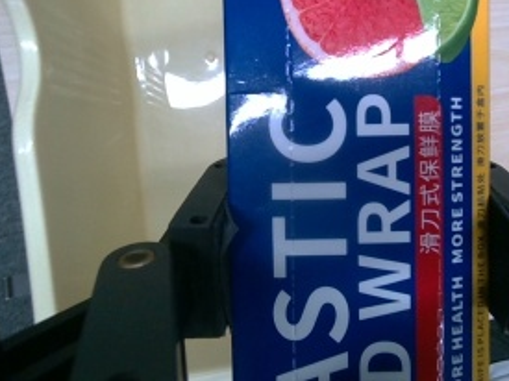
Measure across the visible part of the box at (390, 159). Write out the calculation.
Actual span ≈ 5.3 cm
Edges: (230, 159), (487, 159)
Span in pixels = 487 - 230 = 257 px
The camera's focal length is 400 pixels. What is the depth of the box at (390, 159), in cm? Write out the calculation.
Depth = focal length · actual span / span in pixels = 400 · 5.3 / 257 = 8.2 cm
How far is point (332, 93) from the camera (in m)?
0.082
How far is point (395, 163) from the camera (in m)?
0.082
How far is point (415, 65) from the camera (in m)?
0.082
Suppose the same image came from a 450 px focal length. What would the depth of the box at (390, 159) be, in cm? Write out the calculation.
Depth = focal length · actual span / span in pixels = 450 · 5.3 / 257 = 9.3 cm
